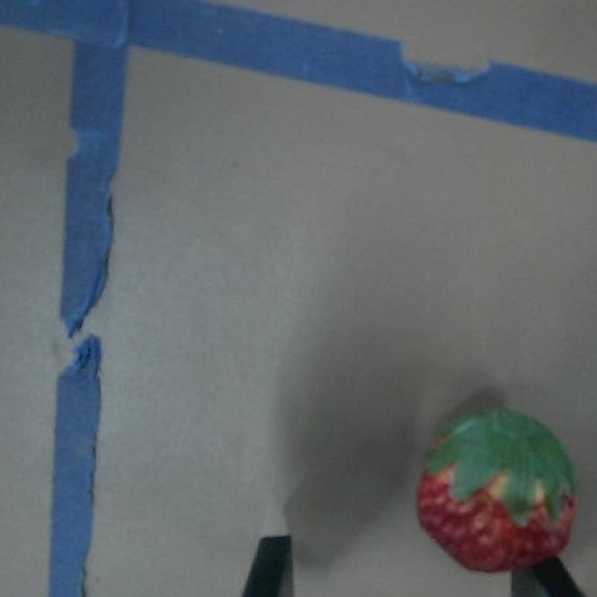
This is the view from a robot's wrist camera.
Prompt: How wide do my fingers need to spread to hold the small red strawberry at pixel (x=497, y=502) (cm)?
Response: 3.1

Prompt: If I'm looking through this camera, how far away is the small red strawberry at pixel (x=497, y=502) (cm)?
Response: 12.4

